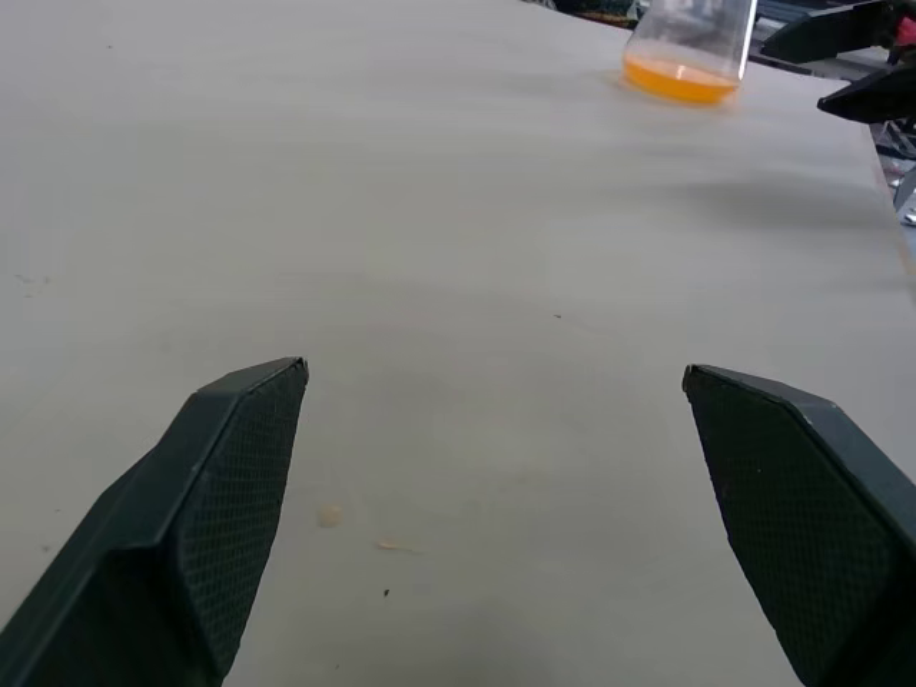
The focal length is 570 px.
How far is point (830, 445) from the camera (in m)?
0.067
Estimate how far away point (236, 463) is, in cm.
7.0
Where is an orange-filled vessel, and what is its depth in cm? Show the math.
Location: (687, 52)
Opposite edges: (630, 37), (747, 55)
Size in pixels = sqrt((747 - 630)^2 + (55 - 37)^2) = 118 px
Actual size: about 9.8 cm
Distance = focal length * actual size / size in pixels = 570 * 9.8 / 118 = 47.3 cm
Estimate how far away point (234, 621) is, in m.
0.068
